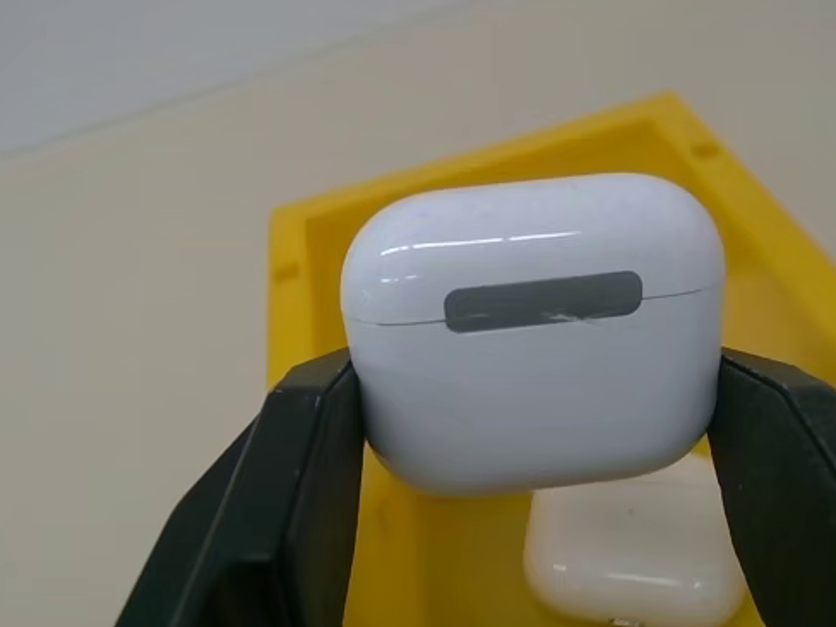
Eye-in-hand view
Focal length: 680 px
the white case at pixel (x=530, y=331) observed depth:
84 mm
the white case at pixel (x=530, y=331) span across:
47 mm
